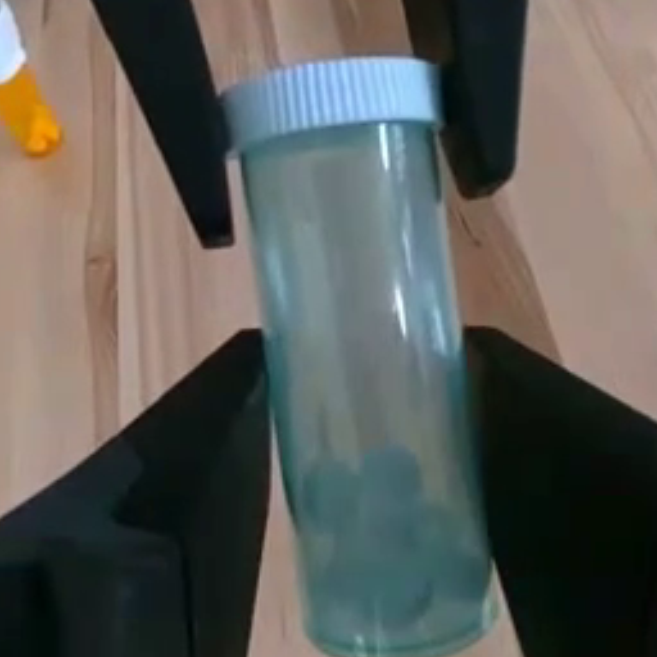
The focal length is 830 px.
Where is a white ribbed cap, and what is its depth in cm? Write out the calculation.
Location: (347, 91)
Edges: (228, 115), (436, 82)
Span in the image = sqrt((436 - 228)**2 + (115 - 82)**2) = 211 px
Physical span ~ 2.6 cm
Depth = focal length * physical span / span in the image = 830 * 2.6 / 211 = 10.2 cm
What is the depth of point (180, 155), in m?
0.104
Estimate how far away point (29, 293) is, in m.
0.370
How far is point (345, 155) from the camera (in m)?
0.096
